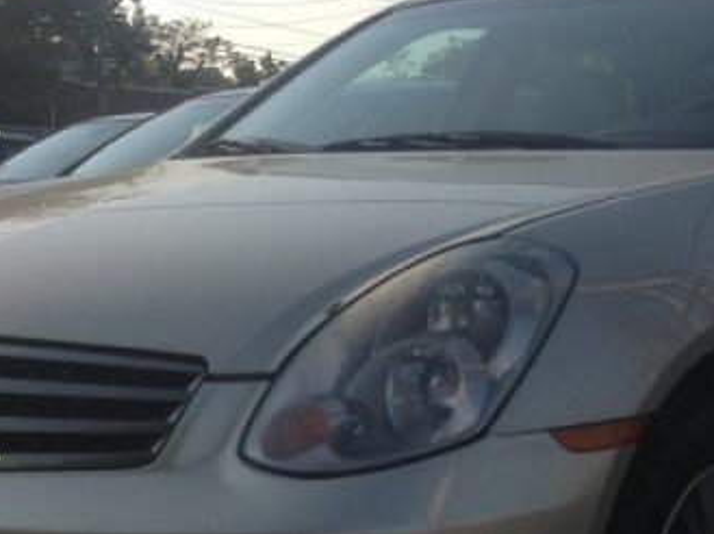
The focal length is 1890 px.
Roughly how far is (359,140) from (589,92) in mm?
496

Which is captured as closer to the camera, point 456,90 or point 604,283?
point 604,283

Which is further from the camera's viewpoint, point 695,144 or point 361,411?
point 695,144

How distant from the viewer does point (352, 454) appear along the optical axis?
97.2 inches

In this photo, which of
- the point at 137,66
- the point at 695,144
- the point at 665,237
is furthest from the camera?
the point at 137,66

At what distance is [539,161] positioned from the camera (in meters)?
3.50

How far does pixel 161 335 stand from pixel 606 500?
658 mm

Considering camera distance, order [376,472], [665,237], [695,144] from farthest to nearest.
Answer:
1. [695,144]
2. [665,237]
3. [376,472]

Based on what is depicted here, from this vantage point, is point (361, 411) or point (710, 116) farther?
point (710, 116)

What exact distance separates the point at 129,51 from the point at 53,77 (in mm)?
7642

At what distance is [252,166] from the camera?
3871 millimetres

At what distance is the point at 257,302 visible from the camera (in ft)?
8.82

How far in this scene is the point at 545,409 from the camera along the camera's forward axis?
255 centimetres

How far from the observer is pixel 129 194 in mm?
3557

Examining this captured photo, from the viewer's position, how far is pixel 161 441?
99.8 inches

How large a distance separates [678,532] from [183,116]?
5.66 m

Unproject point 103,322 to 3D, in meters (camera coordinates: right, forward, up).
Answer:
(-0.36, 2.71, -0.08)

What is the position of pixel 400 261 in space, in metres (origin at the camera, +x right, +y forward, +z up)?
(0.06, 2.75, 0.01)

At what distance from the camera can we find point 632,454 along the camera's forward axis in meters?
2.63

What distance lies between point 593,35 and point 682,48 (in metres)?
0.25

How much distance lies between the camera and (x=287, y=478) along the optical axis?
244 centimetres

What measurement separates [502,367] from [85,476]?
0.58 metres

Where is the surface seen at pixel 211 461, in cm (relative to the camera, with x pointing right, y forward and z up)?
(-19, 248, -26)
